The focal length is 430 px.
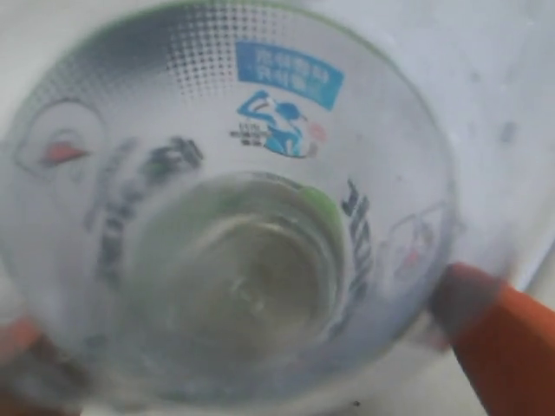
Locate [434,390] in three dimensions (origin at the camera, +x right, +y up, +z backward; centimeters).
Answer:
(6.6, -8.4, -18.1)

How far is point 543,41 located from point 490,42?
33 millimetres

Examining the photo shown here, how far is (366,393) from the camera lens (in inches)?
7.11

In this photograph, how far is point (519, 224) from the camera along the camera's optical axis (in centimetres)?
21.2

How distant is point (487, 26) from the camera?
258 mm

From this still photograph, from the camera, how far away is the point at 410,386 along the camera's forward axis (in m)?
0.182

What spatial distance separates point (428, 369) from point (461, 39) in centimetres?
18.5

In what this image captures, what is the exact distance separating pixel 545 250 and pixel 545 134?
6.6 cm

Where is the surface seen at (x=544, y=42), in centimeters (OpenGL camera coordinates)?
(15.9, 8.9, -25.6)

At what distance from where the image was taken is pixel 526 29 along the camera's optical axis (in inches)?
10.20

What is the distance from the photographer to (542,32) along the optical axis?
0.259 meters

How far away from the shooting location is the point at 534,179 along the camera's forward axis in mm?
221

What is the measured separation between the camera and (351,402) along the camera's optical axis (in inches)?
7.04

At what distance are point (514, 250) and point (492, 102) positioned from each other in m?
0.084

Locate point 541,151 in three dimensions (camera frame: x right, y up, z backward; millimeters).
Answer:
(140, 21, -228)

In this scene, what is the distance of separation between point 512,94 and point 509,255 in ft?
0.311

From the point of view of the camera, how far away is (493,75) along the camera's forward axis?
246 millimetres
